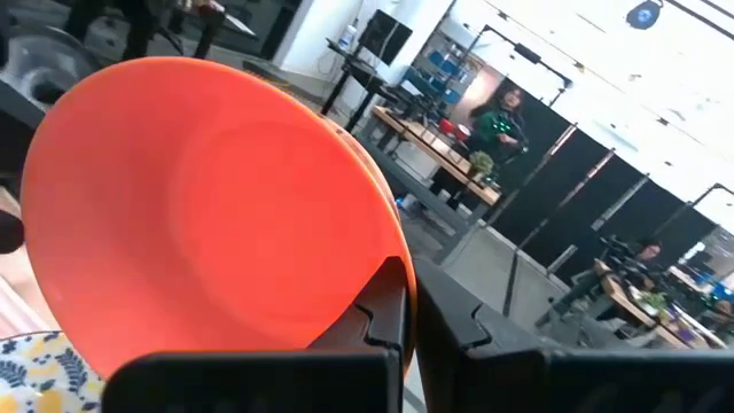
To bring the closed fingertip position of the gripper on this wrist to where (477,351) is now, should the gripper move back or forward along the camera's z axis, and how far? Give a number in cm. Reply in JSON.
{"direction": "back", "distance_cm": 5.3}

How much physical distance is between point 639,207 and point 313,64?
151.47 inches

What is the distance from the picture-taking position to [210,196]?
14.0cm

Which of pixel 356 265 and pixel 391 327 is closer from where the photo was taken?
pixel 391 327

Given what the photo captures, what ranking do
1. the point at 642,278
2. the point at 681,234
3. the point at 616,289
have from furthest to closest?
the point at 681,234 → the point at 642,278 → the point at 616,289

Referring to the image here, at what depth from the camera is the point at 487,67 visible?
375.3 cm

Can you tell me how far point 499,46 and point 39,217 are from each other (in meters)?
4.31

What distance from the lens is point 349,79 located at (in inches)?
140.83

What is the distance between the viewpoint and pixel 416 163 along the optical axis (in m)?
2.94

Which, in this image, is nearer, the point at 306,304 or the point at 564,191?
the point at 306,304

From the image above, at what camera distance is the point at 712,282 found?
3353 millimetres

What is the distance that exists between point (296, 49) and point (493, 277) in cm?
316.9

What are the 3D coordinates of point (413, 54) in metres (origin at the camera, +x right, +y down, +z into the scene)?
(0.407, -1.643, 3.967)

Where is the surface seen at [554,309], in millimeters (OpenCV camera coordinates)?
(1532, 863, 3167)

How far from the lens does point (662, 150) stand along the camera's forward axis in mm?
3727

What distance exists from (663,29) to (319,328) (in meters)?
4.74

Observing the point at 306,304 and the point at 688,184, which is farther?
the point at 688,184

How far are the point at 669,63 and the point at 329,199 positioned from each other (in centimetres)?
471.7

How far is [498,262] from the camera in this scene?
12.486ft

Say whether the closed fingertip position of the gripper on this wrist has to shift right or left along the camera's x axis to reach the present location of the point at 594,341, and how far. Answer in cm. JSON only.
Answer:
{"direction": "right", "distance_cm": 153.4}

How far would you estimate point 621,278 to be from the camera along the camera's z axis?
2.81m

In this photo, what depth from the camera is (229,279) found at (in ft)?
0.49

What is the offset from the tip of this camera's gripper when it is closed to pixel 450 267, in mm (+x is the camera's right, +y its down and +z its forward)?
(610, 476, 2979)

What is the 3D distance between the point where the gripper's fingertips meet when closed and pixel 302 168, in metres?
0.05

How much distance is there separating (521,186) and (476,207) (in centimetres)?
158.7

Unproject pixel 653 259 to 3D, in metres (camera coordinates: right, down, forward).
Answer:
(2.532, 0.470, 3.358)

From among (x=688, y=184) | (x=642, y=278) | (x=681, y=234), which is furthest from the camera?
(x=688, y=184)
